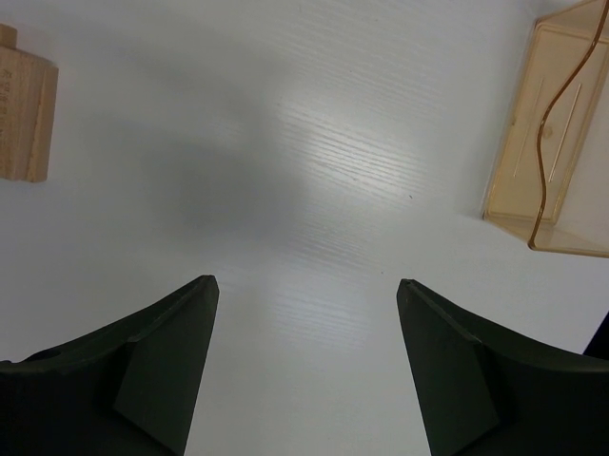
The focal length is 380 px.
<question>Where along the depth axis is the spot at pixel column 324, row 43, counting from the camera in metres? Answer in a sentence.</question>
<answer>The spot at pixel column 324, row 43 sits about 0.252 m away.</answer>
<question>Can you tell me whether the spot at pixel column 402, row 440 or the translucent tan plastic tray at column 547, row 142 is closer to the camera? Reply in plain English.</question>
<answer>Going with the translucent tan plastic tray at column 547, row 142.</answer>
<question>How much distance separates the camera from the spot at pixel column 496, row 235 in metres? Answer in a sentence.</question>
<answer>That's 0.312 m.</answer>
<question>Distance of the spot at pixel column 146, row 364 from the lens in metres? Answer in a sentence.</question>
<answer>I'd estimate 0.086 m.</answer>
